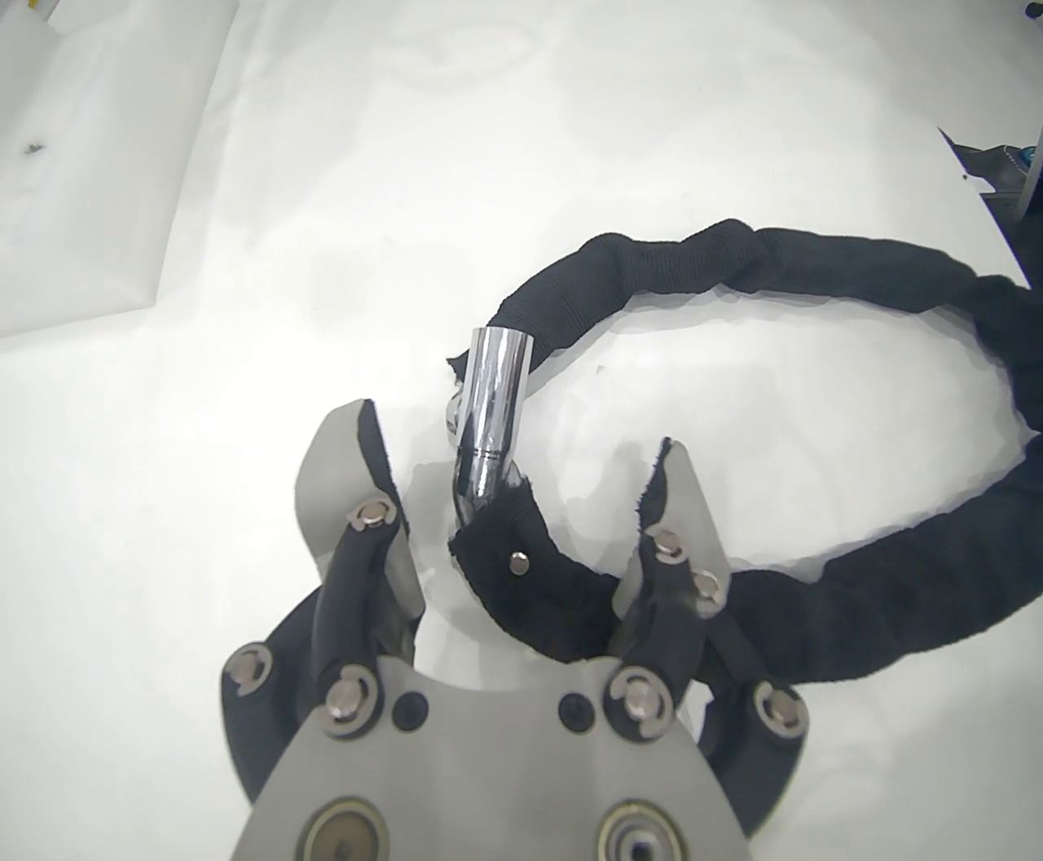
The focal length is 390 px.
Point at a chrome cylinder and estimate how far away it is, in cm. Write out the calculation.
Location: (490, 412)
Edges: (470, 522), (503, 328)
Apparent size = sqrt((503 - 470)^2 + (522 - 328)^2) = 197 px
Actual size: about 5.5 cm
Distance = focal length * actual size / apparent size = 390 * 5.5 / 197 = 10.9 cm
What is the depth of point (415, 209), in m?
0.174
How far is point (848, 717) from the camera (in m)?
0.110
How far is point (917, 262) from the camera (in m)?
0.130
